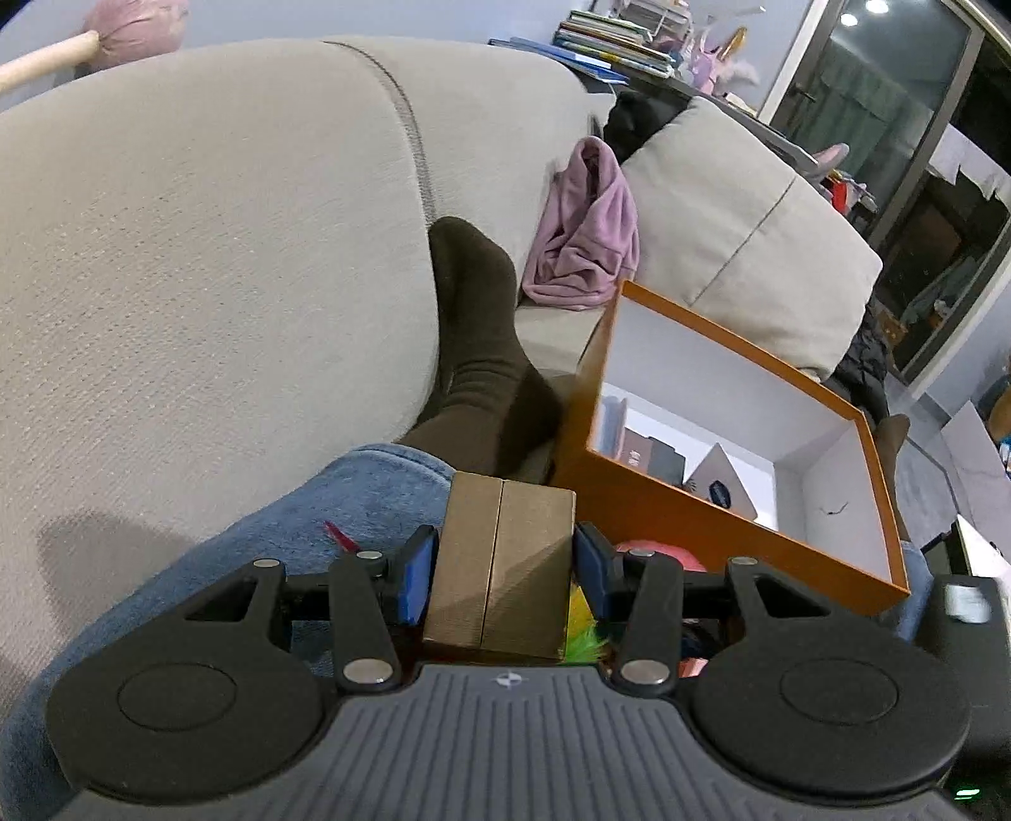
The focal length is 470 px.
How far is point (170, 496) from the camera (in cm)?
15.3
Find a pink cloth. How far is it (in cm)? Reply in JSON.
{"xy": [584, 249], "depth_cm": 49.4}
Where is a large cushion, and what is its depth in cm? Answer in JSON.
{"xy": [742, 243], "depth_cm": 51.5}
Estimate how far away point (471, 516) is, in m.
0.126
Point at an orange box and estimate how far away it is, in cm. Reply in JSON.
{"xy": [696, 386], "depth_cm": 41.0}
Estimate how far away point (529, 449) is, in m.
0.370
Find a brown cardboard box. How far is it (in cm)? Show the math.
Location: (503, 568)
Edge pixels: (438, 559), (569, 581)
Apparent size = sqrt((569 - 438)**2 + (581 - 559)**2) = 133 px
Actual size ~ 3.5 cm
Distance = focal length * actual size / apparent size = 470 * 3.5 / 133 = 12.4 cm
